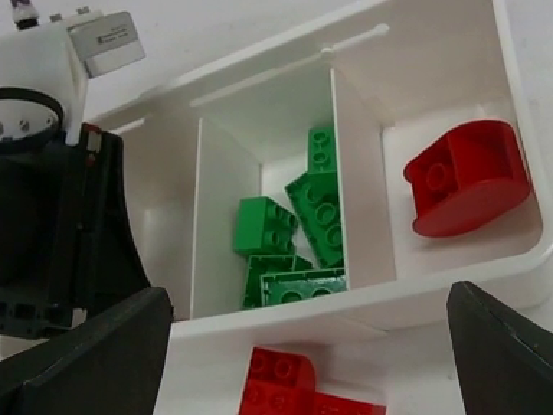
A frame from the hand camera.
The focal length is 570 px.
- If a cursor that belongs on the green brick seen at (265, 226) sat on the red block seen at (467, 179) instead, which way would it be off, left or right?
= right
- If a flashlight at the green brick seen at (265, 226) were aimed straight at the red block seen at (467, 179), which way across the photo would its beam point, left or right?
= right
